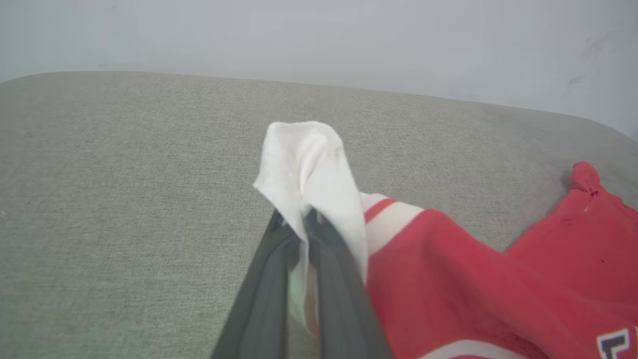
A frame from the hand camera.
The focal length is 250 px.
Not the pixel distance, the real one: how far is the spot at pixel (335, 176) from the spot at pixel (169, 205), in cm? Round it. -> 15 cm
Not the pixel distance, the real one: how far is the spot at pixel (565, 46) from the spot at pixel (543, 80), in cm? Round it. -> 8 cm
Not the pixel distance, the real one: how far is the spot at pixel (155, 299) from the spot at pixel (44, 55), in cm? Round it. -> 63 cm
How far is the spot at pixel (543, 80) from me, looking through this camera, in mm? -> 615 mm
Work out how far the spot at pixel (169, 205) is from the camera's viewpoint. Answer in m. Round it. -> 0.18 m
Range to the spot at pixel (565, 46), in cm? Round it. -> 56 cm
